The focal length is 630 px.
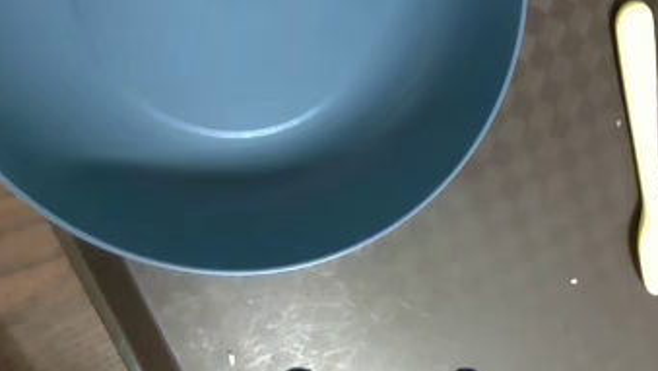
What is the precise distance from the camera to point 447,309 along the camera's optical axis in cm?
30.2

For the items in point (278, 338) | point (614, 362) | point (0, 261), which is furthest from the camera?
point (614, 362)

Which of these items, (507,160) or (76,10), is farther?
(507,160)

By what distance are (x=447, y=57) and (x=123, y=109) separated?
0.128 meters

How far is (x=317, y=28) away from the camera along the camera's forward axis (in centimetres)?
26.0

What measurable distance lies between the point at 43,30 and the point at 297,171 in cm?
10.6

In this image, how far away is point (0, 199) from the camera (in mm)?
241

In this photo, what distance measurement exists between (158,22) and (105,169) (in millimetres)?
59

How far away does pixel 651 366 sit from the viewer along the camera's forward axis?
34.9 centimetres

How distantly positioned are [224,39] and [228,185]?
2.25 inches

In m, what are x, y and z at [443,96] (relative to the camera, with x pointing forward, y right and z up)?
(0.253, 0.047, 0.036)

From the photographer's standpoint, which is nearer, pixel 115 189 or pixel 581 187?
pixel 115 189

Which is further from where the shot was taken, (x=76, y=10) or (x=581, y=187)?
(x=581, y=187)

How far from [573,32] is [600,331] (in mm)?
161

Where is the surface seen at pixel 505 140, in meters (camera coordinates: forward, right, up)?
(0.295, 0.084, 0.021)

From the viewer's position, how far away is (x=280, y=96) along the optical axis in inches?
10.25

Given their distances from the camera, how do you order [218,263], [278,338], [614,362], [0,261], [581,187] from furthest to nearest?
1. [614,362]
2. [581,187]
3. [278,338]
4. [0,261]
5. [218,263]

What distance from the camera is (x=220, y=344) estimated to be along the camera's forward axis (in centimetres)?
27.2

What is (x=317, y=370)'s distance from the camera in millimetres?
287

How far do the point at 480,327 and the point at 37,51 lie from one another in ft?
0.746

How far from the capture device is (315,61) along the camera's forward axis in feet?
0.860

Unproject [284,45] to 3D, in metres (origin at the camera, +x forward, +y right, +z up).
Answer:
(0.257, -0.018, 0.057)

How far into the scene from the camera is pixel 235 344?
0.900 feet
